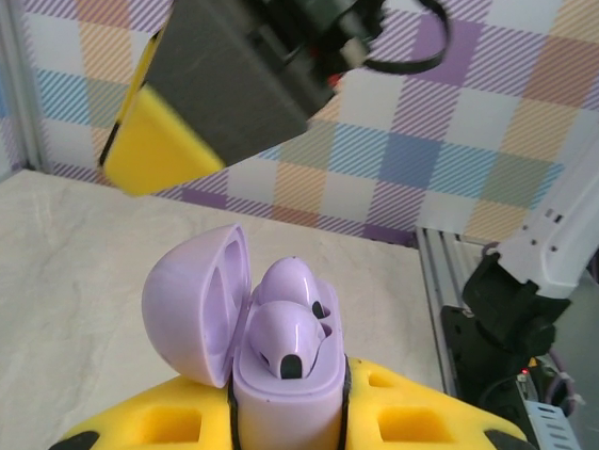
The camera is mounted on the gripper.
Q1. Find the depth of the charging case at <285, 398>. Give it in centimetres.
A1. 6.4 centimetres

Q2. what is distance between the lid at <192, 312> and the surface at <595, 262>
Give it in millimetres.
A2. 832 millimetres

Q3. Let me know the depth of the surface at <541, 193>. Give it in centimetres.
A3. 71.0 centimetres

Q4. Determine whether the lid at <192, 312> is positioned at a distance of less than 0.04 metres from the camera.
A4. no

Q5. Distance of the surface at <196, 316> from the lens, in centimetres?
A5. 6.4 centimetres

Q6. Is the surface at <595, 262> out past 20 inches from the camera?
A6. yes

